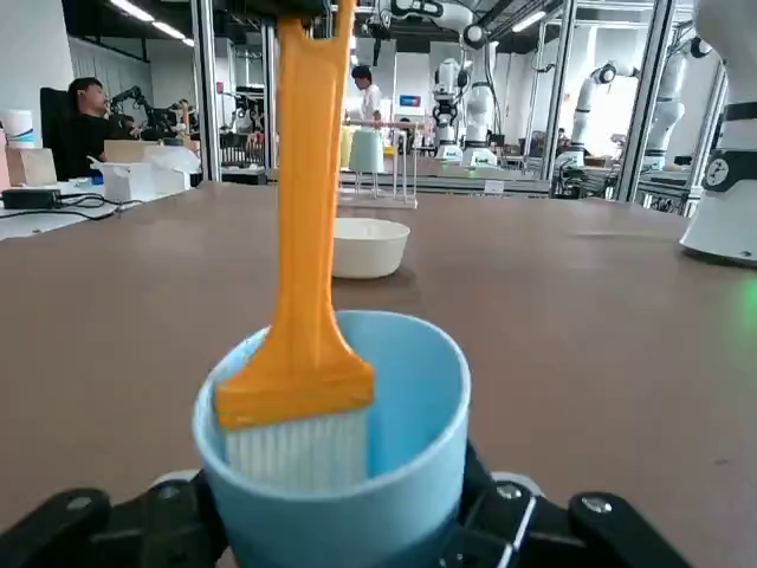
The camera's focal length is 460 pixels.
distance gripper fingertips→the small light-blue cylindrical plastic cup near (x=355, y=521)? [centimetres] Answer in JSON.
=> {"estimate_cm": 7.2}
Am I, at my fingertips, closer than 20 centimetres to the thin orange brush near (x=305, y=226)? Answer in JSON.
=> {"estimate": true}
